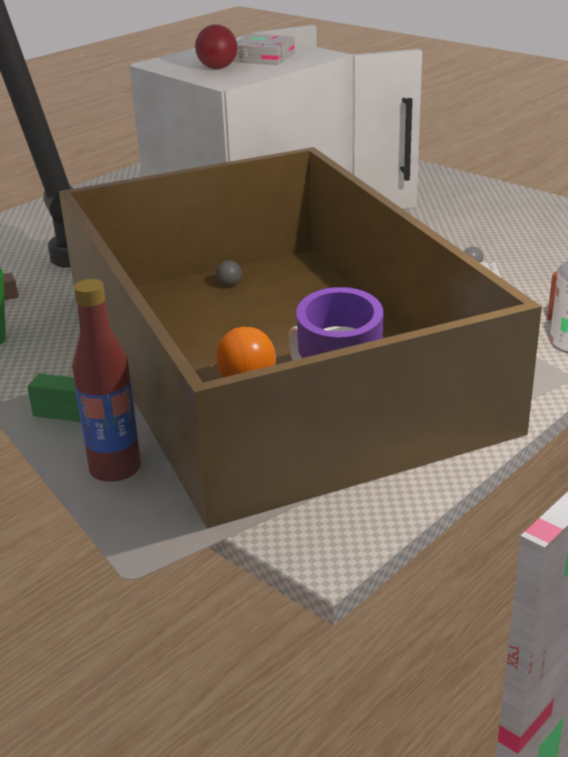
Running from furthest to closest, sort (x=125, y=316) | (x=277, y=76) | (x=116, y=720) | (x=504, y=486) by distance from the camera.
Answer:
(x=504, y=486) → (x=116, y=720) → (x=277, y=76) → (x=125, y=316)

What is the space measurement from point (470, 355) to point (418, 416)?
0.286 feet

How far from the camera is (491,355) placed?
1123 mm

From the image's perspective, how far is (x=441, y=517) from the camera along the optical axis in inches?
42.85

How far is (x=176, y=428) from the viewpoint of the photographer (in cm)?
110.5

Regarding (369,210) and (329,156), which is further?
(329,156)

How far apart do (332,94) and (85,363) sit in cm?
78.1

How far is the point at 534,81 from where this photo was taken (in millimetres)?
5284

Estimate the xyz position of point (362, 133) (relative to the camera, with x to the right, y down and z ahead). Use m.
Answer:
(0.131, -0.411, 1.720)

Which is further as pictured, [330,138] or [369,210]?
[330,138]

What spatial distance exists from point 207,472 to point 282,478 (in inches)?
3.52

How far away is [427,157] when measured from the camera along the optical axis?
14.301 ft

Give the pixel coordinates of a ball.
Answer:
[228,273]

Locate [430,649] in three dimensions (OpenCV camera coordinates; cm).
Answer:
(28.4, 52.5, 198.5)

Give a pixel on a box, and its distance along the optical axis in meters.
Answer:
[265,49], 1.615 meters

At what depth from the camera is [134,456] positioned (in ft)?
3.793

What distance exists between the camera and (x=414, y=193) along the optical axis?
1.795 meters

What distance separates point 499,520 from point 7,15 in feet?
4.862

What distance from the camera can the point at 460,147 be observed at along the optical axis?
14.623 ft
